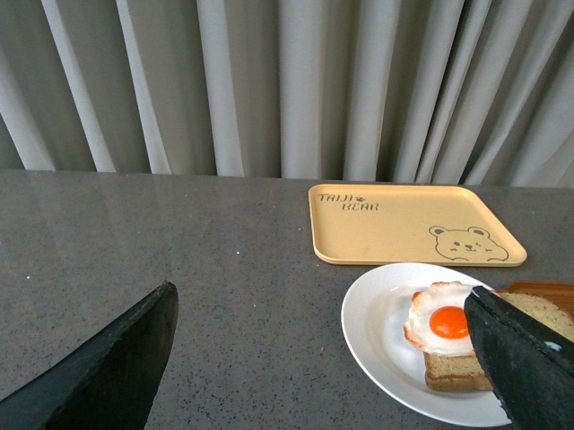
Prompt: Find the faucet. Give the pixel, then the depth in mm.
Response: no faucet in this image

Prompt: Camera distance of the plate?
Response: 393 millimetres

